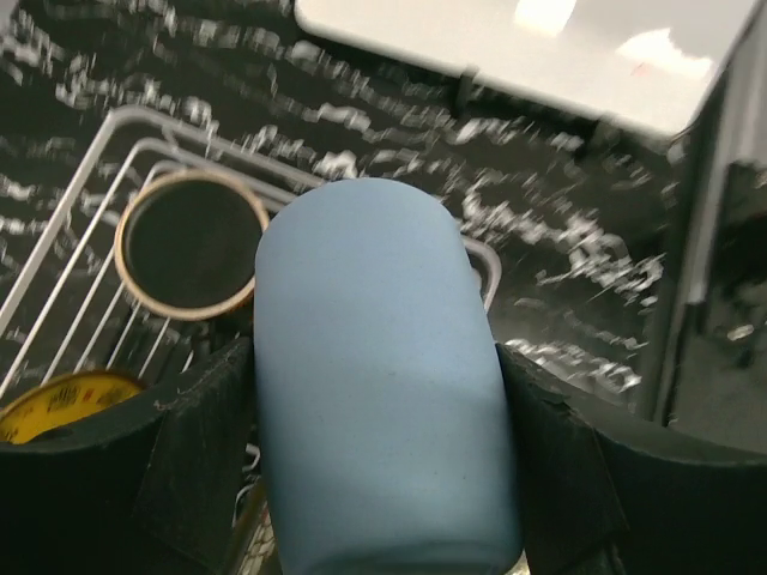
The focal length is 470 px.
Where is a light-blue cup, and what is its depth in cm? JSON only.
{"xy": [387, 448], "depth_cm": 9.4}
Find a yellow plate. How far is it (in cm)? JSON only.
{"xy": [70, 398], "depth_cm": 32.7}
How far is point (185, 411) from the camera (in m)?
0.088
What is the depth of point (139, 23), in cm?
46.9
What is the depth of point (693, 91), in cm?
44.7
